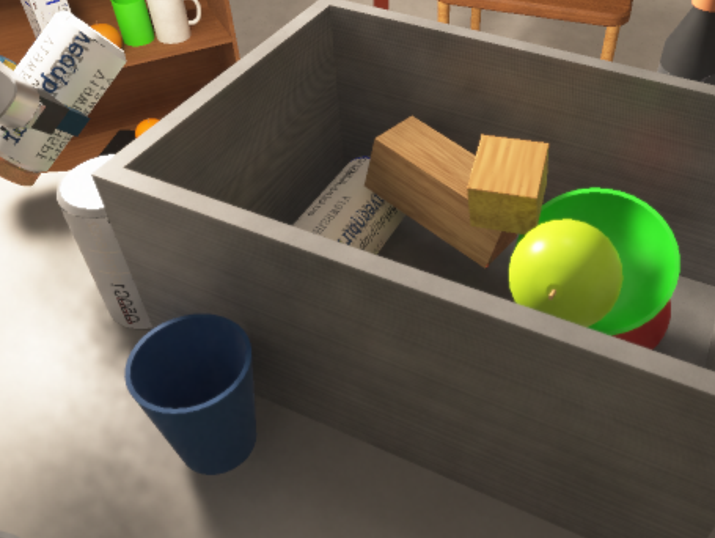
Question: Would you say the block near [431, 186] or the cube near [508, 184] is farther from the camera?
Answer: I'd go with the block.

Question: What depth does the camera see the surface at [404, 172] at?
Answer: Its depth is about 525 millimeters.

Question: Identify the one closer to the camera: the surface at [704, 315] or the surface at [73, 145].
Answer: The surface at [704, 315], I think.

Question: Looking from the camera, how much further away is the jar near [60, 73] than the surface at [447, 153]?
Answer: The jar near [60, 73] is 81 millimeters farther back.

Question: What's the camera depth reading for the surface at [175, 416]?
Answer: Roughly 404 millimeters.

